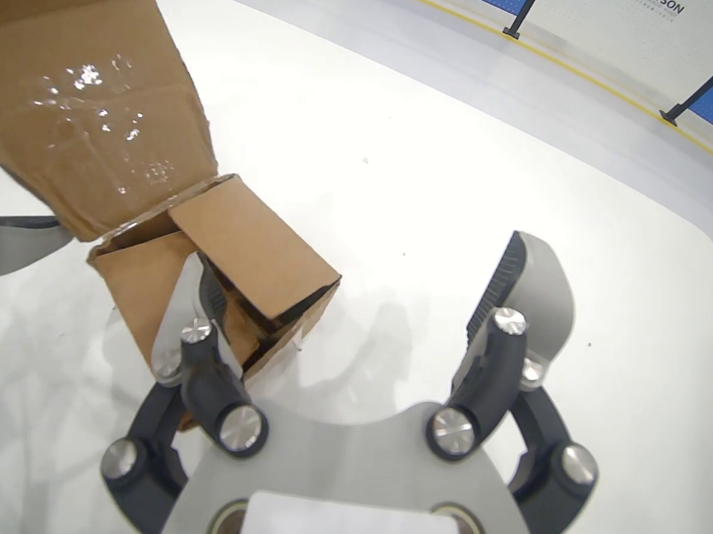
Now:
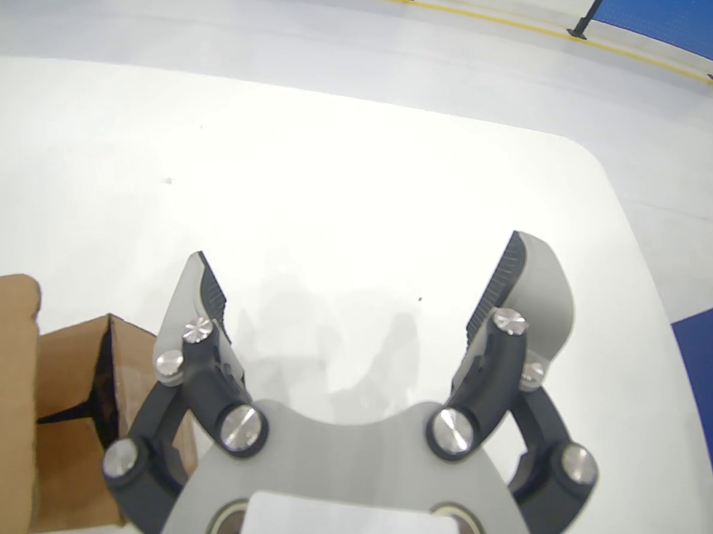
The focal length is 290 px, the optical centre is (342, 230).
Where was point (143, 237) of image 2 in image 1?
[345, 203]
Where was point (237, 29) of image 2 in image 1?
[343, 20]
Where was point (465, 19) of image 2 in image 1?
[562, 72]
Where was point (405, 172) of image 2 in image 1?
[570, 215]
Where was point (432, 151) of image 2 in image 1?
[593, 202]
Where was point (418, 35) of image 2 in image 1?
[514, 74]
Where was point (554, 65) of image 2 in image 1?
[640, 143]
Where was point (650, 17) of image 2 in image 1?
out of view
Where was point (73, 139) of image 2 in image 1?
[272, 89]
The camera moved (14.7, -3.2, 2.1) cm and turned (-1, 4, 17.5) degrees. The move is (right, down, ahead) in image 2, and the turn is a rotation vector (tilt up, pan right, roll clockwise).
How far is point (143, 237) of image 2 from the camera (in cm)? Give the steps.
Same point in image 1: (345, 203)
Lens distortion: too large to triangulate
Estimated depth: about 23.6 cm
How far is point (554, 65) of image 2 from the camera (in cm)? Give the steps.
Same point in image 1: (640, 143)
Lens distortion: too large to triangulate
Estimated depth: about 203.7 cm
